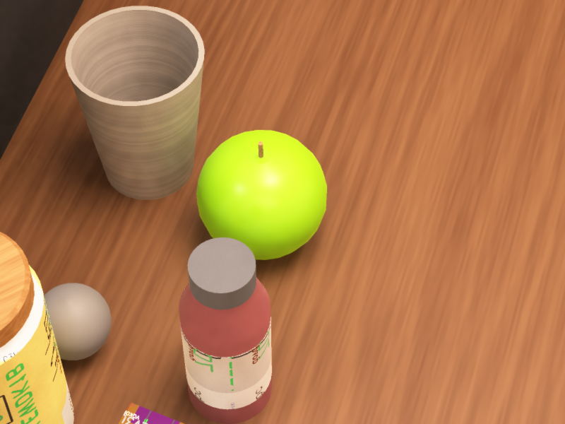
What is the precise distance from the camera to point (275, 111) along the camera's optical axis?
0.779 meters

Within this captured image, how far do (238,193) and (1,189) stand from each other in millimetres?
156

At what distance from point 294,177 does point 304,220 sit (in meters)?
0.023

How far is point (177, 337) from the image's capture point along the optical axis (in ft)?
2.243

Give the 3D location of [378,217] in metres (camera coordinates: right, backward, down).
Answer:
(0.053, -0.731, 0.003)

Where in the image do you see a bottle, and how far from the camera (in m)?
(226, 333), 0.591 m

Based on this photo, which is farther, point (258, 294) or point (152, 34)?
point (152, 34)

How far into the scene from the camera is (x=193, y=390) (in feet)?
2.109

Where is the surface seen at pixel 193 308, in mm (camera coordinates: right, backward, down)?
(-40, -592, 43)

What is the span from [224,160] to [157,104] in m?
0.046

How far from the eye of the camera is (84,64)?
70.2cm

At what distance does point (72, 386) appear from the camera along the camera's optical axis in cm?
66.6

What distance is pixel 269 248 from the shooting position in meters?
0.680

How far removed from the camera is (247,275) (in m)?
0.578

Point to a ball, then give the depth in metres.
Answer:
[78, 319], 0.648 metres

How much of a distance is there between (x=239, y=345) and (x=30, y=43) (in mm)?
237

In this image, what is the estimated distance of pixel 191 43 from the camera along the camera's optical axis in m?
0.698

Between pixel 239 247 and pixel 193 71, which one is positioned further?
pixel 193 71

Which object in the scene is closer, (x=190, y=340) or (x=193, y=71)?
(x=190, y=340)
